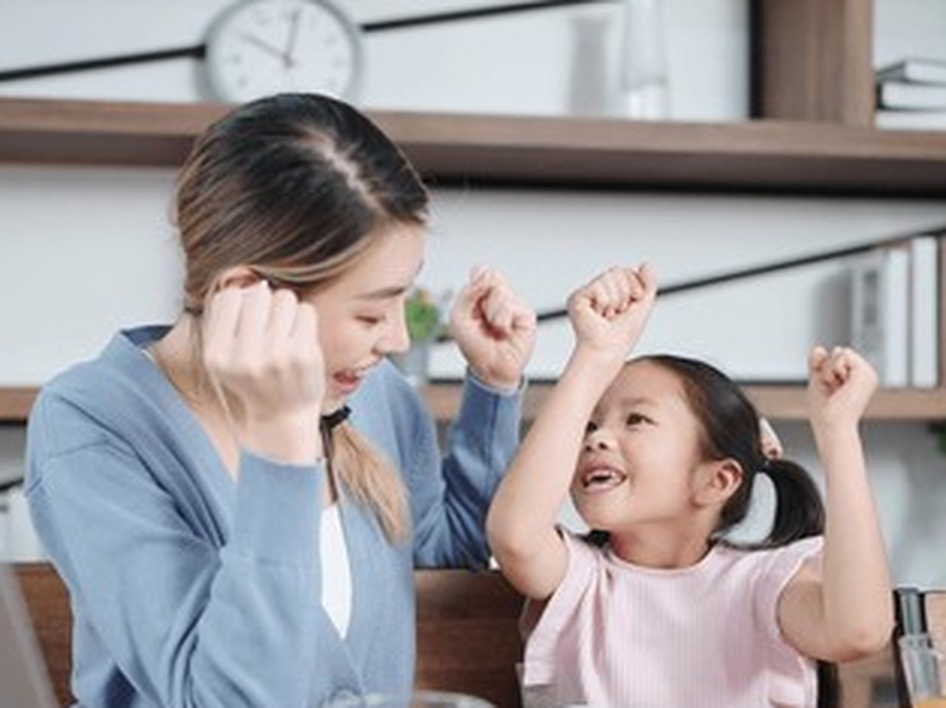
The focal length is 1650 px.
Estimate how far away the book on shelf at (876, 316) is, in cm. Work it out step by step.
Edges: (885, 248), (885, 386)
Real size ≈ 18.7 cm
Size in the image = 386 − 248 = 138 px
Depth = focal length × real size ÷ size in the image = 1650 × 18.7 ÷ 138 = 223.6 cm
